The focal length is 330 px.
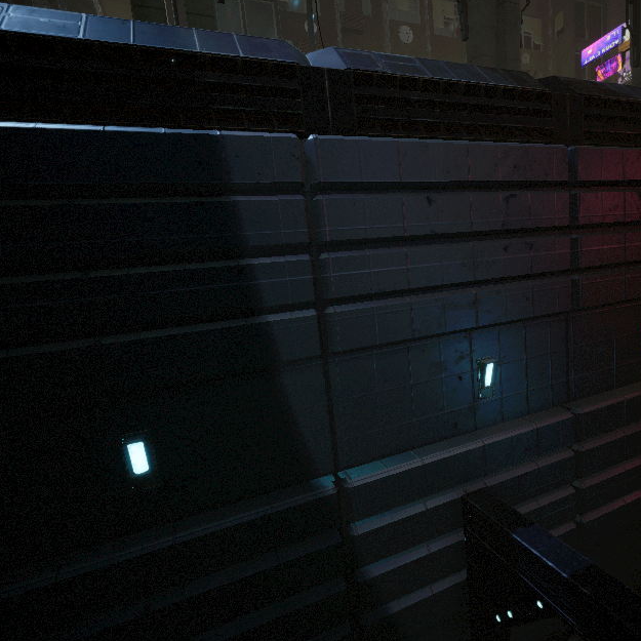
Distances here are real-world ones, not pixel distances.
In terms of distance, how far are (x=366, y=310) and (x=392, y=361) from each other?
3.97 ft

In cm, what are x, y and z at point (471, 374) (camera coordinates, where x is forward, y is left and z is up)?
(688, -317, -114)

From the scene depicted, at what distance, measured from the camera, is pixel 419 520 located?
643 cm

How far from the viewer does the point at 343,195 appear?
5558 mm

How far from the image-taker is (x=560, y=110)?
761 cm

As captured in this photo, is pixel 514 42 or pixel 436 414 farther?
pixel 514 42

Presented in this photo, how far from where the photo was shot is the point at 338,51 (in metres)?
6.37

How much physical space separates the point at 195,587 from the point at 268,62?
862 cm

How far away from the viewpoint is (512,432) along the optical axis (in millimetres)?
7129

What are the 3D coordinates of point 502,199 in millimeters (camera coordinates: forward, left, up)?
(6566, -3629, 2418)

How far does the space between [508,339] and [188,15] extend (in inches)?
441

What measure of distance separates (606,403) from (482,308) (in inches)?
184

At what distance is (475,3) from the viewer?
1122 cm

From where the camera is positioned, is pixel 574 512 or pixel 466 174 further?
pixel 574 512

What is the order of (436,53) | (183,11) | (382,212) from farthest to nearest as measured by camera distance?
1. (436,53)
2. (183,11)
3. (382,212)

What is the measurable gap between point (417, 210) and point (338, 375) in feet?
10.9

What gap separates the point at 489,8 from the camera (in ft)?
37.2

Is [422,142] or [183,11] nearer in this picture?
[422,142]

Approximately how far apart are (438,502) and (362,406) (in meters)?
2.65

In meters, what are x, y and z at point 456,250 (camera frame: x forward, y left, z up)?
(6.30, -2.62, 1.34)

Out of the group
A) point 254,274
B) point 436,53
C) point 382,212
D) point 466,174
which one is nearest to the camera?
point 254,274

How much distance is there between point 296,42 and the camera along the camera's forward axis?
16.0m

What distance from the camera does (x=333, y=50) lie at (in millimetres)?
6391
